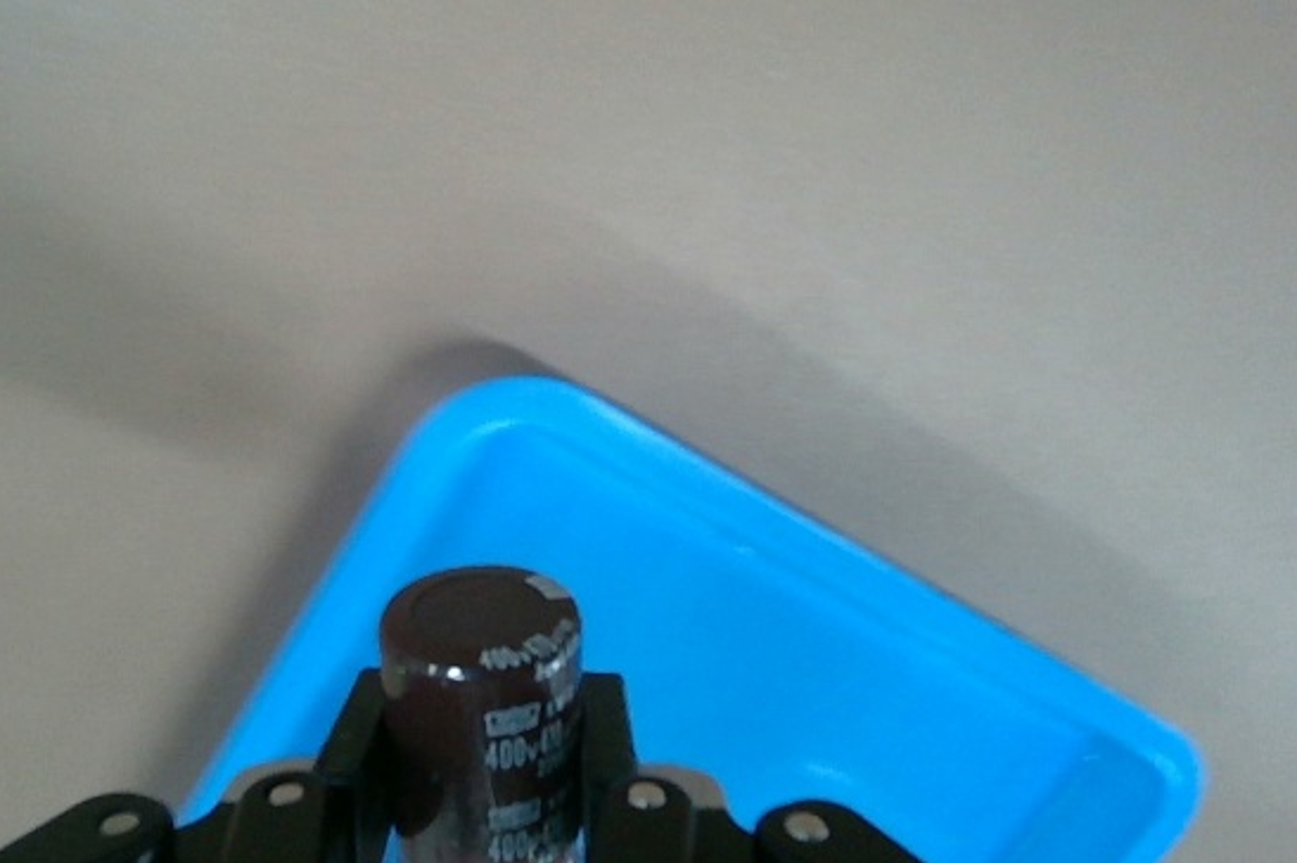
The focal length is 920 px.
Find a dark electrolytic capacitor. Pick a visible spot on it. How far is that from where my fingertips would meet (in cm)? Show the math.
Where the fingertips would meet: at (488, 755), depth ≈ 16.4 cm
Dark electrolytic capacitor: at (477, 641), depth ≈ 13.1 cm
Ahead = object depth − fingertip depth = 13.1 − 16.4 = -3.3 cm
Right of the fingertips ≈ 0.1 cm
Down from the fingertips ≈ -2.9 cm
Straight-line distance = √(ahead² + right² + down²) = √((-3.3)² + 0.1² + (-2.9)²) = 4.4 cm
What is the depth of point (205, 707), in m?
0.301
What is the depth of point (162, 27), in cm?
24.1
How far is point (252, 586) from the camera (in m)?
0.291
